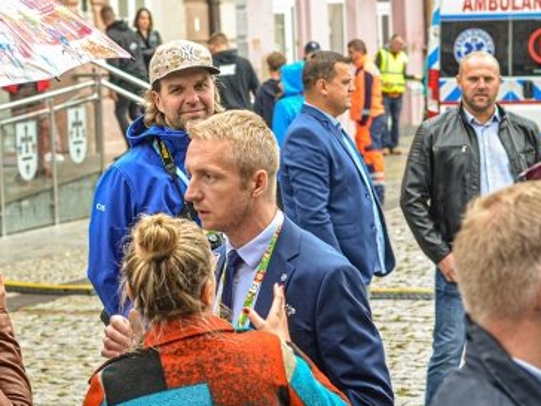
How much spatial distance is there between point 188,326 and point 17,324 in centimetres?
805

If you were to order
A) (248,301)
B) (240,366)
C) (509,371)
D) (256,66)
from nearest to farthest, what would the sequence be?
1. (509,371)
2. (240,366)
3. (248,301)
4. (256,66)

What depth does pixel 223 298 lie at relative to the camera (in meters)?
4.34

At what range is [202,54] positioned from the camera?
572cm

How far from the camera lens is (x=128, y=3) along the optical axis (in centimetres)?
2318

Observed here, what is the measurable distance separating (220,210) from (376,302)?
754cm

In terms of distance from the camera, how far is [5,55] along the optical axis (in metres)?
4.98

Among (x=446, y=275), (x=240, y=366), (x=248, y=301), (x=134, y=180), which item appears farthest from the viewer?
(x=446, y=275)

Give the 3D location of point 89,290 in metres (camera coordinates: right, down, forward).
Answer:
(-1.41, 0.69, 12.76)

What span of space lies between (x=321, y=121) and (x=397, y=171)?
15388 mm

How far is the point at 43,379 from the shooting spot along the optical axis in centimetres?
942

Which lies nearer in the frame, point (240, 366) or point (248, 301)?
point (240, 366)

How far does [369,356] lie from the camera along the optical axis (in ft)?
13.7

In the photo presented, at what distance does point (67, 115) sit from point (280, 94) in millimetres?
2359

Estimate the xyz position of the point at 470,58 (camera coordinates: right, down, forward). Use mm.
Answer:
(978, -706, 7983)

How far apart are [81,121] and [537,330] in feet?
49.3

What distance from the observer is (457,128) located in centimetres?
789

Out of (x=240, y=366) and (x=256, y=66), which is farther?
(x=256, y=66)

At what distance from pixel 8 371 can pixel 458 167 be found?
4.11m

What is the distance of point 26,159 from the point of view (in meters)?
16.5

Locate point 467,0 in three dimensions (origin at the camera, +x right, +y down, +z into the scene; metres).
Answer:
(2.11, -2.17, 17.49)

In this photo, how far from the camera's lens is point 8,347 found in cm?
407

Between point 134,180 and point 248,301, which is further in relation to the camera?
point 134,180
